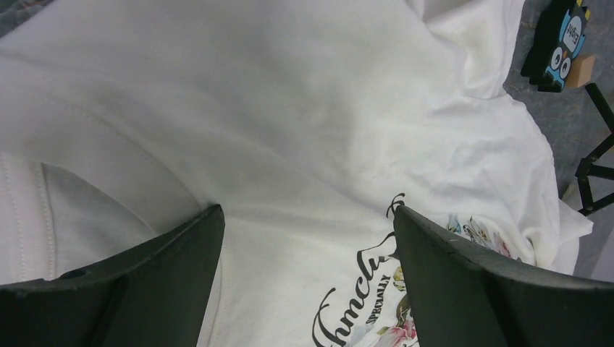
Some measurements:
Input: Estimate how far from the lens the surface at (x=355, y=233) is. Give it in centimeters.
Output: around 20 centimeters
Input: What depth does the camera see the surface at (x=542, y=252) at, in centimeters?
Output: around 34 centimeters
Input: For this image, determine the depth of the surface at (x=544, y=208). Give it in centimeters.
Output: around 33 centimeters
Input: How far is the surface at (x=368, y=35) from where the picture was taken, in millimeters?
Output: around 159 millimeters
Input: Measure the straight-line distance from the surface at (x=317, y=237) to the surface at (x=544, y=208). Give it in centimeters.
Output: around 28 centimeters
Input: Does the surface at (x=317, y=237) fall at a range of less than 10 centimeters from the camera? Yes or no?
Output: no
